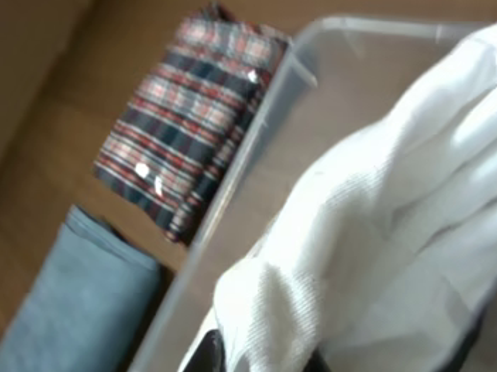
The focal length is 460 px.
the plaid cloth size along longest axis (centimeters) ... 20
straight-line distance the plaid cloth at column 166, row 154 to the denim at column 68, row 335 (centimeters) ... 20
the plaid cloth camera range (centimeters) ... 44
